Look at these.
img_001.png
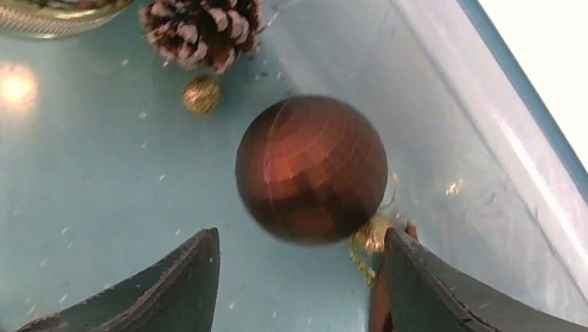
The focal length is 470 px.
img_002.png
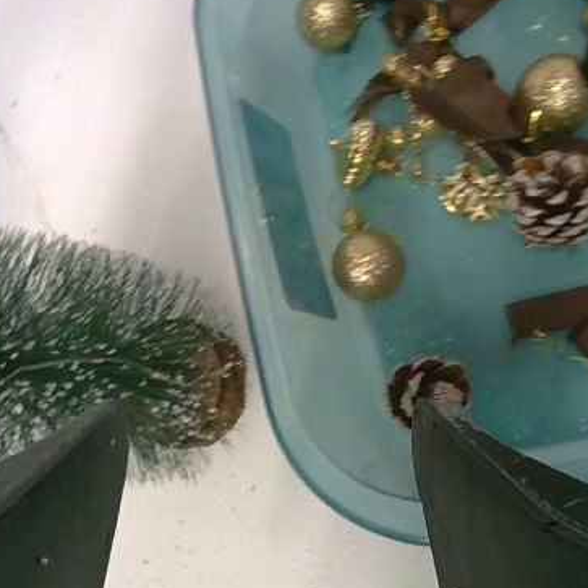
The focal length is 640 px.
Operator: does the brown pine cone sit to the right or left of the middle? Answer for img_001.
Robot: left
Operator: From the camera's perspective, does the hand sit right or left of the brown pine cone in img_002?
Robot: left
